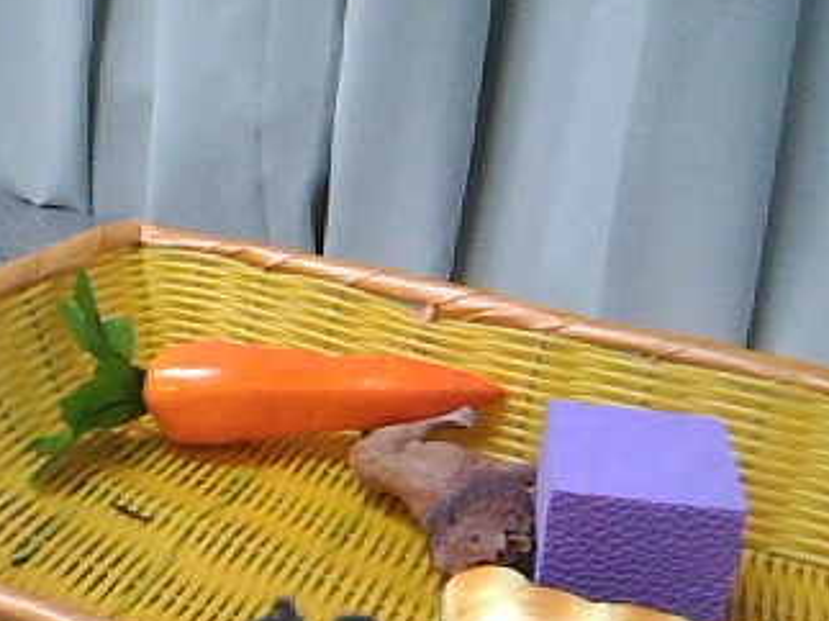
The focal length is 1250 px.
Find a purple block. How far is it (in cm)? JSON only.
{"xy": [642, 504], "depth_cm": 38.3}
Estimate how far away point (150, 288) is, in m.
0.563
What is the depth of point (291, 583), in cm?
42.3
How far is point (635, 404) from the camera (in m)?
0.490
